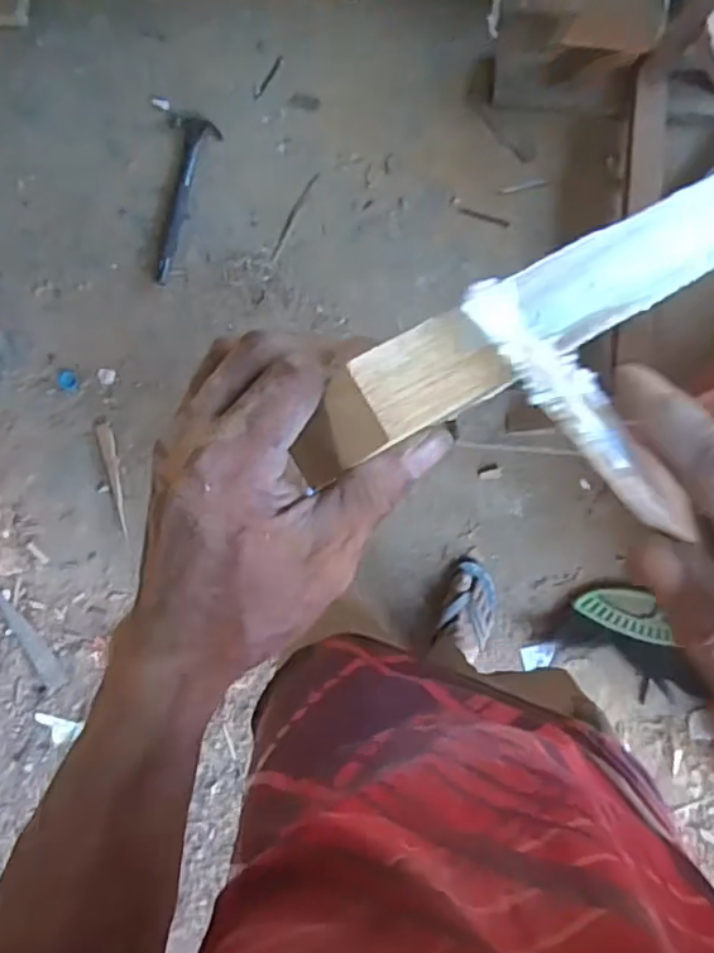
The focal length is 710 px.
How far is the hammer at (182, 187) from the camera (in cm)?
137.3
